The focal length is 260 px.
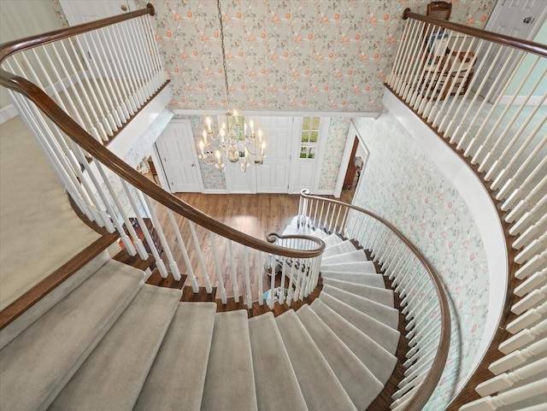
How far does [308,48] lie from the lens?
356 cm

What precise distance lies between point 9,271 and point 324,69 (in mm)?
3910

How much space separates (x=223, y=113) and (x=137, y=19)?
60.9 inches

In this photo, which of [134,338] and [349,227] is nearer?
[134,338]

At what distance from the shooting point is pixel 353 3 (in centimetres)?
325

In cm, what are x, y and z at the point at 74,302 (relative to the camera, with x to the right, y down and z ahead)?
(-102, 50, 134)

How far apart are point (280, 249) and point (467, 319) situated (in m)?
1.58

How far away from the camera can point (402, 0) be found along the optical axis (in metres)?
3.22

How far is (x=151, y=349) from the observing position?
133 centimetres

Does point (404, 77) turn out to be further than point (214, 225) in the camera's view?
Yes

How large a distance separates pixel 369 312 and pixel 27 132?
3962mm

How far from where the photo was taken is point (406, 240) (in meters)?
3.00

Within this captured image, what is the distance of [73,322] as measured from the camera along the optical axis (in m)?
1.25

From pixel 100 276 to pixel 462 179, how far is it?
8.89 feet

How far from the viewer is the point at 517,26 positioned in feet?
9.93

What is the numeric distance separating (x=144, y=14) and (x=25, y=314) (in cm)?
339

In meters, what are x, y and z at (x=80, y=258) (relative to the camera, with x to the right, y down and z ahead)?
(-1.04, 0.29, 1.41)

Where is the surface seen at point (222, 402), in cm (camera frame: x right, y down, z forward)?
(-27, 106, 140)

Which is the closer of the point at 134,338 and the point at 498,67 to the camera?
the point at 134,338

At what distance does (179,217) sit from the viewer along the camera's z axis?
17.0 ft

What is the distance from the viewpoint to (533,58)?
3.11 m

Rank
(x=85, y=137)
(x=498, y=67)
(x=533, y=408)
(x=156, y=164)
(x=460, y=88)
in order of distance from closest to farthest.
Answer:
(x=533, y=408) → (x=85, y=137) → (x=460, y=88) → (x=498, y=67) → (x=156, y=164)

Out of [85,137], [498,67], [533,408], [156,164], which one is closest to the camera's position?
[533,408]
